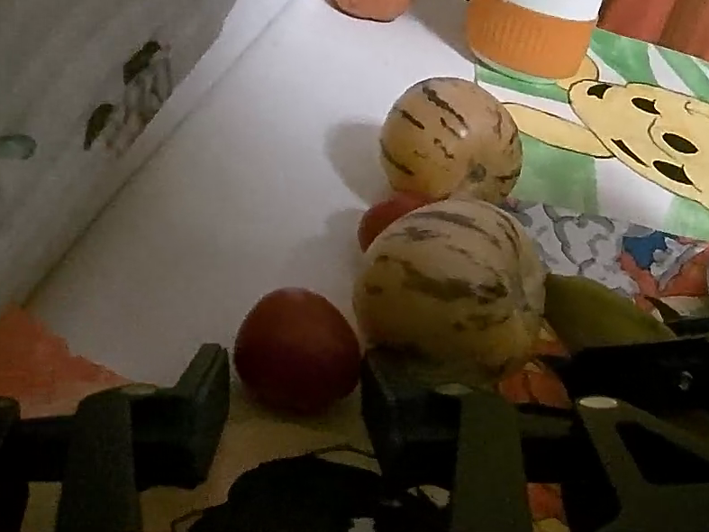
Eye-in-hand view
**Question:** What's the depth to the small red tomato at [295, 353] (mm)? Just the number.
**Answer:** 147

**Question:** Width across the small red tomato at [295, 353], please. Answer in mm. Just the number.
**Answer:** 30

